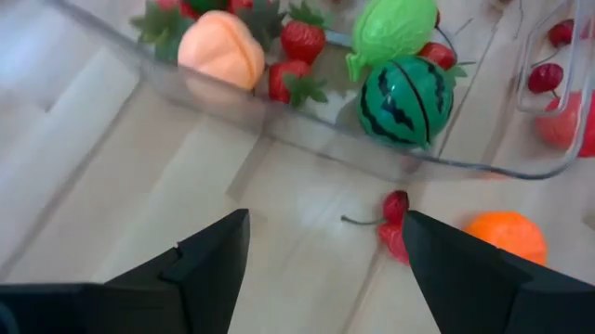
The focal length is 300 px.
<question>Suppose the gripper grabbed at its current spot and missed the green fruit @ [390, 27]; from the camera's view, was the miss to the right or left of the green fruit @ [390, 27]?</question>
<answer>left</answer>
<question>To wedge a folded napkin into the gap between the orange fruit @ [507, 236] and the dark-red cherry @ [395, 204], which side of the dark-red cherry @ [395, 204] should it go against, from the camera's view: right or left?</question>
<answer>right</answer>
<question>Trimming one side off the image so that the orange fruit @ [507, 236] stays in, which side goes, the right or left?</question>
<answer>left</answer>
